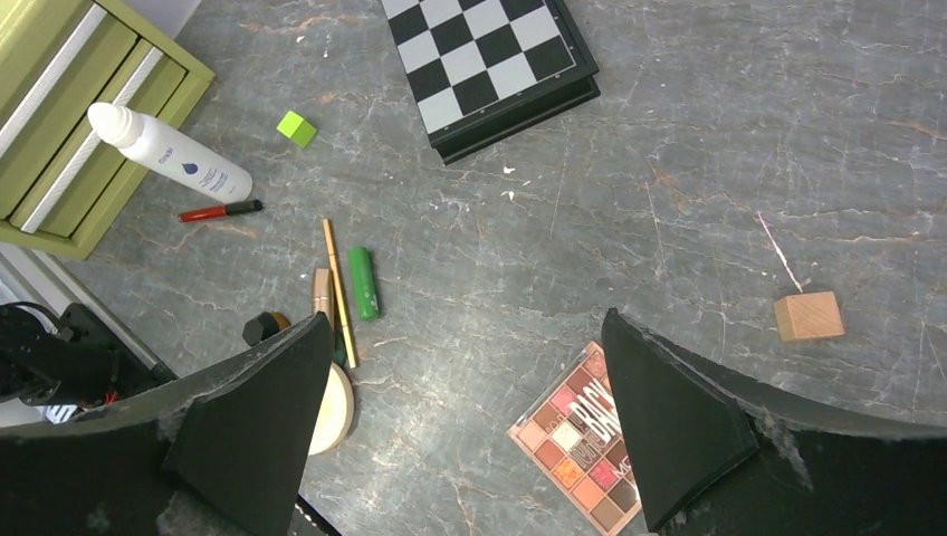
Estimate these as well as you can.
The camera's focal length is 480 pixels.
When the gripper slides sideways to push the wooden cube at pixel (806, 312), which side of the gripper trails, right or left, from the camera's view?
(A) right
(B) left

(B)

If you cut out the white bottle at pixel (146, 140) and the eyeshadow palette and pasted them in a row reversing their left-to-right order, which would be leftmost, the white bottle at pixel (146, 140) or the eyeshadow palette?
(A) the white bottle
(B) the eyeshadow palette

(B)

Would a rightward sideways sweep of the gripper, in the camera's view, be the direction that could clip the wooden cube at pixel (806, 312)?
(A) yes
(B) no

(A)

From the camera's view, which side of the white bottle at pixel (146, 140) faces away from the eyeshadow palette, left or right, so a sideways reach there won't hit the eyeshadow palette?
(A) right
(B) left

(B)

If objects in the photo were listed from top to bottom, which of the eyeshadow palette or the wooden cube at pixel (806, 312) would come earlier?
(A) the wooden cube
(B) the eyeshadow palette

(A)

